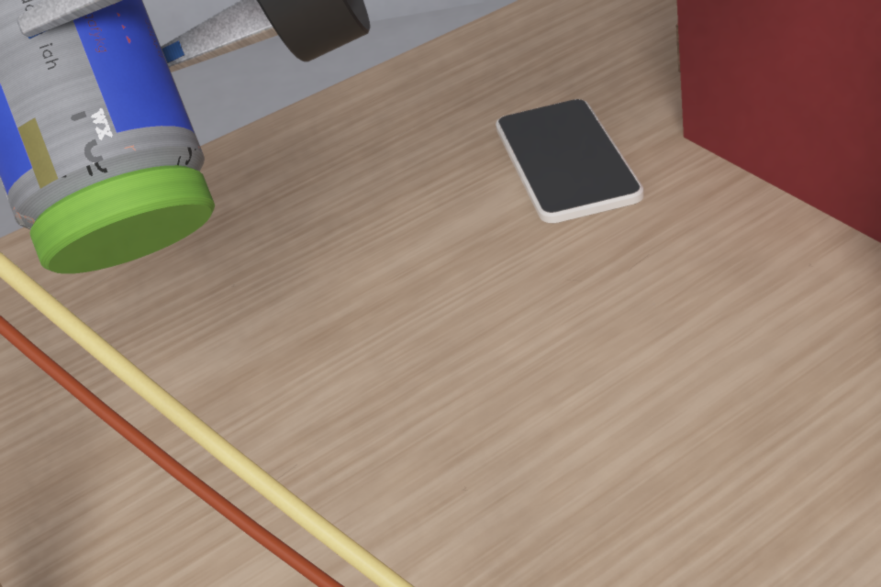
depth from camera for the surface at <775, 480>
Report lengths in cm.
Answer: 57.2 centimeters
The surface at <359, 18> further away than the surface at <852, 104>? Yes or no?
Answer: No
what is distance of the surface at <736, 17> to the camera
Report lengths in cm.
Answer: 73.1 centimeters
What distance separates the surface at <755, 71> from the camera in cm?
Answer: 73.6 centimeters
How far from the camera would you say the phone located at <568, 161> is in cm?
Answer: 81.5 centimeters
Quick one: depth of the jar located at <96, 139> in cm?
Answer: 40.8 centimeters
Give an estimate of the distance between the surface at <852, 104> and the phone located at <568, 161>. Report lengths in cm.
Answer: 20.0 centimeters
